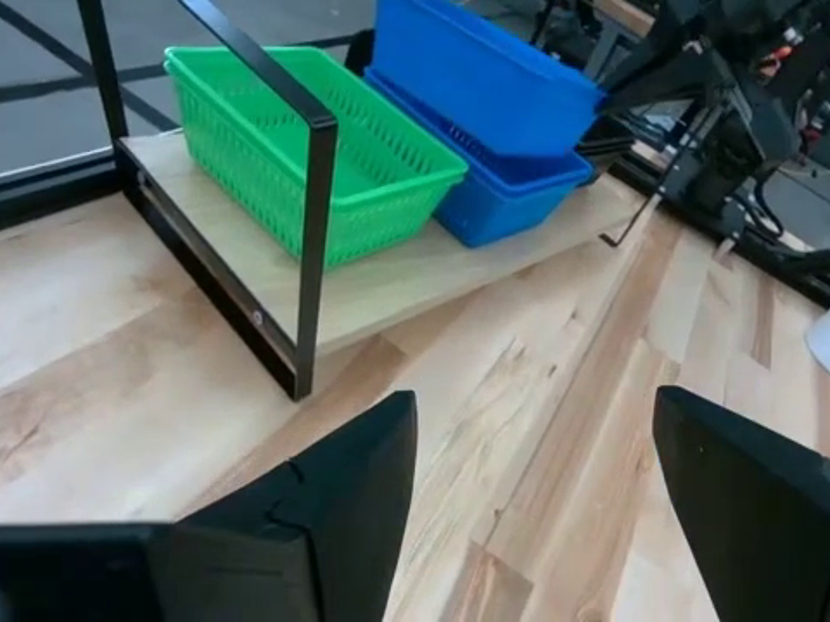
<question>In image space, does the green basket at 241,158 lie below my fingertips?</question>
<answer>no</answer>
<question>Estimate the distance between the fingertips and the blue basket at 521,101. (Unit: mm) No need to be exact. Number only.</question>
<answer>297</answer>
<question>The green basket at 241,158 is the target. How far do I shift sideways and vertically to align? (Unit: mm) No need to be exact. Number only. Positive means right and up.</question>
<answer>-145, 32</answer>
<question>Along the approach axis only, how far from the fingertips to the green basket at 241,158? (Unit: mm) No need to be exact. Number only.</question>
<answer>224</answer>
